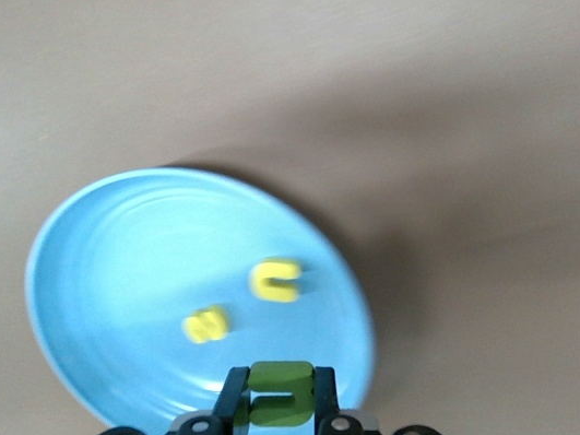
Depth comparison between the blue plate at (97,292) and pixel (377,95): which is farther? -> blue plate at (97,292)
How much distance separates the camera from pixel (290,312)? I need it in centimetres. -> 23
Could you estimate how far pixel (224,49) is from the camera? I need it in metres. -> 0.20
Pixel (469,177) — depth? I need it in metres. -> 0.20
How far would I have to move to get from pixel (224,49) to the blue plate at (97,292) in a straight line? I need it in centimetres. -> 16
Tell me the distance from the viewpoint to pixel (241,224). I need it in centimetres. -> 22
